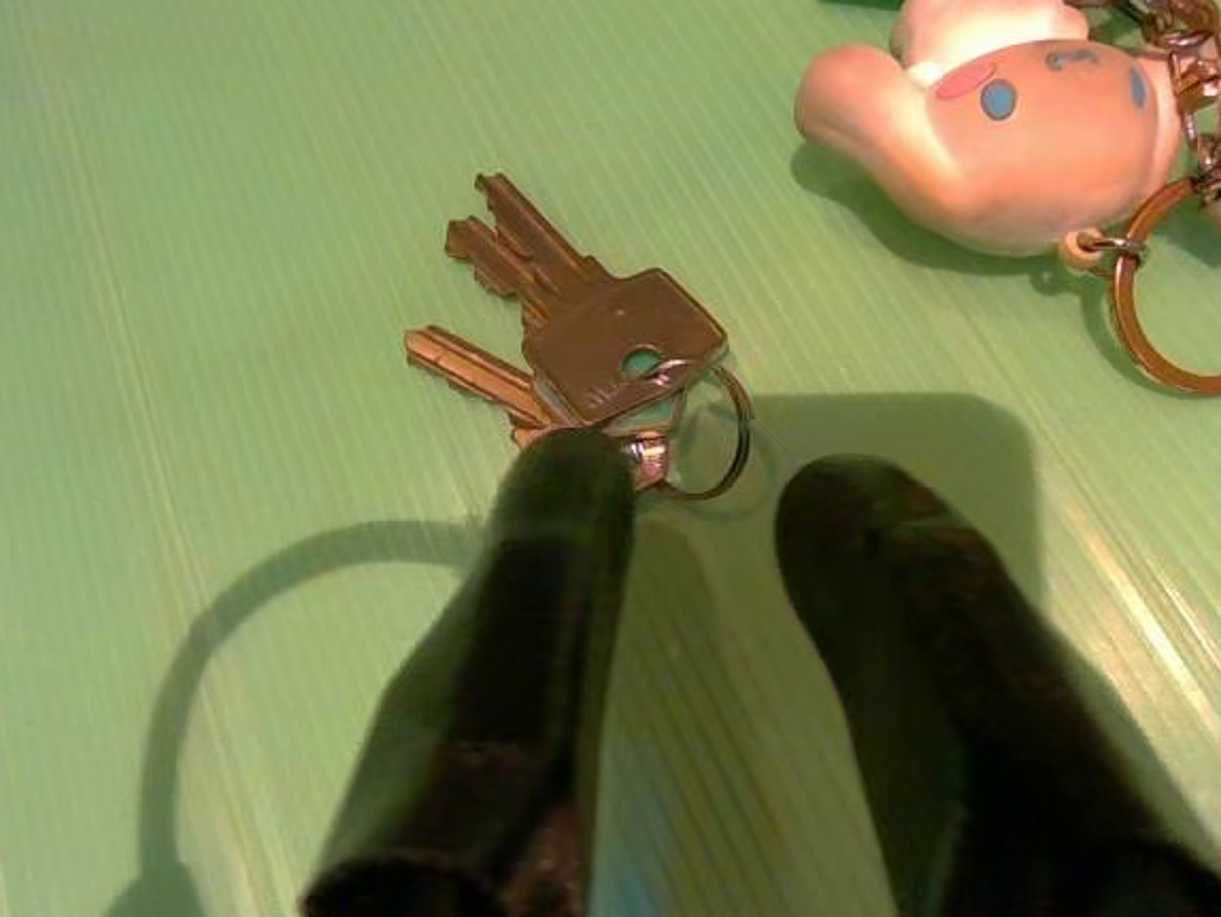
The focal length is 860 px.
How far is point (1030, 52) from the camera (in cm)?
10.9
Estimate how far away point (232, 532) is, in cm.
14.2
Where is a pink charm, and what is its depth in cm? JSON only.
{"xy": [1015, 132], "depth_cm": 10.8}
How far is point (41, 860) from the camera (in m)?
0.134
